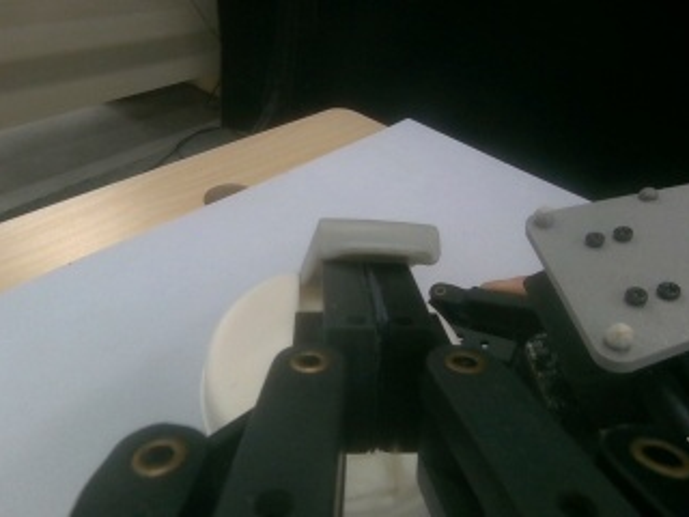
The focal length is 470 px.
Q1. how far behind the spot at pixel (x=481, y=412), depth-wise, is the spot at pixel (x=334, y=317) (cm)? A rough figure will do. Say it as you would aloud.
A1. Two centimetres.

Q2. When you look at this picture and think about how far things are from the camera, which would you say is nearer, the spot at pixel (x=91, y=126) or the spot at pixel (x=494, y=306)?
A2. The spot at pixel (x=494, y=306).

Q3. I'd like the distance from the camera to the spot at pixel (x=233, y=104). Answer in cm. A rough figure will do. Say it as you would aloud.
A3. One hundred fifty-eight centimetres.

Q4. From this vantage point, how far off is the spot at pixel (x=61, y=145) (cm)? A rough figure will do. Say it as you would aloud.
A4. One hundred sixty centimetres.

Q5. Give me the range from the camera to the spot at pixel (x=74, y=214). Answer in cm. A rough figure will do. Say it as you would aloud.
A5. Thirty-seven centimetres.

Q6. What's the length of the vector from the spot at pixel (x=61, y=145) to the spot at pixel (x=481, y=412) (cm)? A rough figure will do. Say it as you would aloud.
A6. One hundred ninety centimetres.

